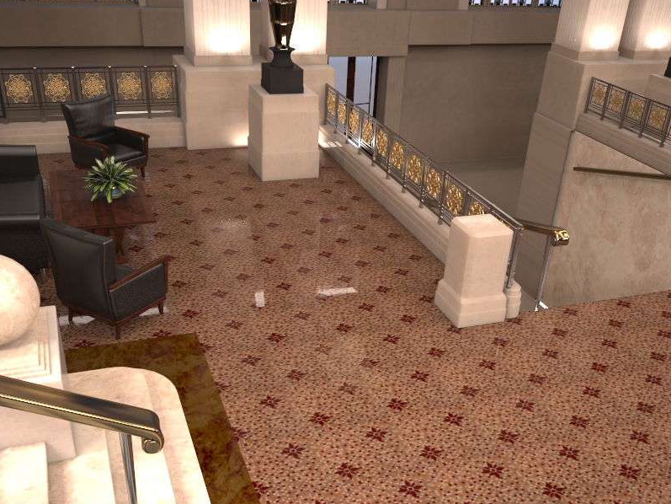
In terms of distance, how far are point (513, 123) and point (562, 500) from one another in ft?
55.4

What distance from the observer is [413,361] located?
554 cm

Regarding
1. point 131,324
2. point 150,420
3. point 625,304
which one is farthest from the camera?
point 625,304

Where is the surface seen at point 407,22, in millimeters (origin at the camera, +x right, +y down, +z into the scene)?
(1607, -5053, 17300)

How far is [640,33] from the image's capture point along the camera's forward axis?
11.8 metres

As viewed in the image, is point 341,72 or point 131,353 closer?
point 131,353

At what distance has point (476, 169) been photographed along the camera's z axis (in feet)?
63.5

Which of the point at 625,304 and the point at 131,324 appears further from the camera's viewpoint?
the point at 625,304

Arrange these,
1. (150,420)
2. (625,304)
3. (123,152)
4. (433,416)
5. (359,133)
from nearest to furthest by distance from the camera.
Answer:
1. (150,420)
2. (433,416)
3. (625,304)
4. (123,152)
5. (359,133)

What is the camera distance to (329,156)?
9955mm

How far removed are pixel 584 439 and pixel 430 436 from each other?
3.40 feet

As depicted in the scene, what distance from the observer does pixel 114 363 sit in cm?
536

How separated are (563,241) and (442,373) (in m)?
1.52

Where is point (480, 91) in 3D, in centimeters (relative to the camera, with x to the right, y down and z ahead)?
(367, -401, 1936)

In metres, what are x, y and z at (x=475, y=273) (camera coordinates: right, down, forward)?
(1.11, 0.17, 5.89)

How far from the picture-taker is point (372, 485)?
429 cm

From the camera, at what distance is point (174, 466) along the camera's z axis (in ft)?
14.3

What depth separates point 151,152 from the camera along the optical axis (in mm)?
9744

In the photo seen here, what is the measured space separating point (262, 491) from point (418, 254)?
362 centimetres

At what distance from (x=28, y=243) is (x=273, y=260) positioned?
82.8 inches

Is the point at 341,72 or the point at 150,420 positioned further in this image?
the point at 341,72

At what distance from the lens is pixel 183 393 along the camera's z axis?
507 centimetres

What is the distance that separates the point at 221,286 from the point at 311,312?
88cm
